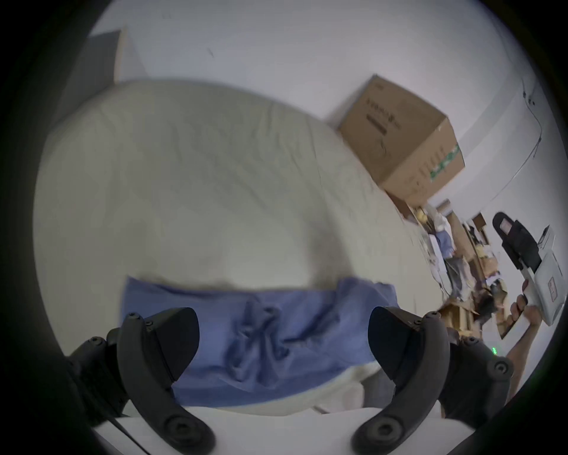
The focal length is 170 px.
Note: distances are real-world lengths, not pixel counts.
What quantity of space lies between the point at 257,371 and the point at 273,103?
0.988 m

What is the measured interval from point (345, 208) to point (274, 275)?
0.949 feet

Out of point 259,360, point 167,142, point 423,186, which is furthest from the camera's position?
point 423,186

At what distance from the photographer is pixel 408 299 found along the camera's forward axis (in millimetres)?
373

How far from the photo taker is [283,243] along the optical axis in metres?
0.288

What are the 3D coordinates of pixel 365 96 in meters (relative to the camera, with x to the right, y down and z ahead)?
(0.516, -0.838, 0.768)

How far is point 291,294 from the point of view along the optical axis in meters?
0.228

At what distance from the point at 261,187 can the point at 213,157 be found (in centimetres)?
12.6

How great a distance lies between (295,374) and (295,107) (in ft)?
3.720

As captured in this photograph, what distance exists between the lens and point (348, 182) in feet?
1.806

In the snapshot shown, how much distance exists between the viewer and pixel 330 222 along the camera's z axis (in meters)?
0.377

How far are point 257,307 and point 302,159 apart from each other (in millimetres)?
426

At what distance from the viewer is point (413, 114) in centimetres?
50.9

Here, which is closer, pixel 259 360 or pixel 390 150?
pixel 259 360

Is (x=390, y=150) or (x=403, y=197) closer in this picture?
(x=390, y=150)

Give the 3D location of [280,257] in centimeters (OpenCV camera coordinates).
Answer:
(-0.7, 4.8, 27.0)

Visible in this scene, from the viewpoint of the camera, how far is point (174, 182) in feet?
0.814

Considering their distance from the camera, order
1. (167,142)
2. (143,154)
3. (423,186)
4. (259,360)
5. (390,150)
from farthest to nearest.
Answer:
(423,186) > (390,150) > (167,142) > (143,154) > (259,360)

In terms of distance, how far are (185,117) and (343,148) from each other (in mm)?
717

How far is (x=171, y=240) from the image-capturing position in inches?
7.99

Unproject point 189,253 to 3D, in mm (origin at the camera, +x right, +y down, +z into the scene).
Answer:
(-132, 35, 208)

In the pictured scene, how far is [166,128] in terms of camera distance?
0.991 ft
